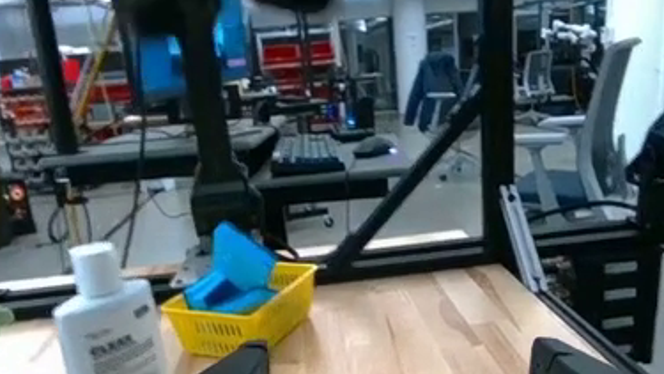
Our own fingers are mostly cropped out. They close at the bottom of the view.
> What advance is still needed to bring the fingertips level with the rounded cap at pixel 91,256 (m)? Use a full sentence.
Along the tool axis, the rounded cap at pixel 91,256 sits beyond the tool tip by 0.238 m.
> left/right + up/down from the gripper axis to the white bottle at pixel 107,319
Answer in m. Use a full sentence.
Aligning the claw with the white bottle at pixel 107,319 in the end effector's frame takes 0.166 m left and 0.103 m down.
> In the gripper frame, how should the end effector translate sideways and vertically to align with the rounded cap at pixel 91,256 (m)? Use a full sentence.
To line the gripper up with the rounded cap at pixel 91,256 in its own frame, it should move 0.172 m left and 0.062 m down.
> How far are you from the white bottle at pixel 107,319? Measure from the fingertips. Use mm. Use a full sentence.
Right now, the white bottle at pixel 107,319 is 304 mm from the gripper tips.
